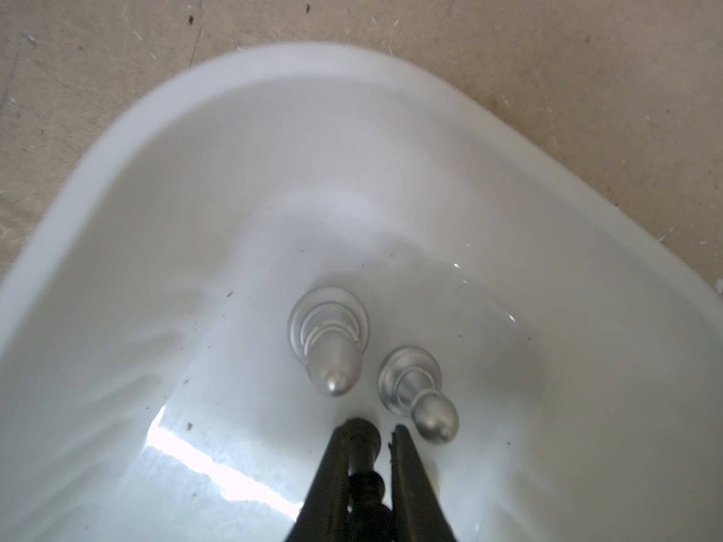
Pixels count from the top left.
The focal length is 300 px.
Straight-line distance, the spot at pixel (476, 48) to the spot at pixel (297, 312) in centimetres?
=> 12.8
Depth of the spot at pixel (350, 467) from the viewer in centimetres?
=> 9.9
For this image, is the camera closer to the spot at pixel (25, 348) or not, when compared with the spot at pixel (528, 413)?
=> yes
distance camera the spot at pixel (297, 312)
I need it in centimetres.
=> 11.2
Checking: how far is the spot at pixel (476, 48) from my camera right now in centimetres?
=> 13.0
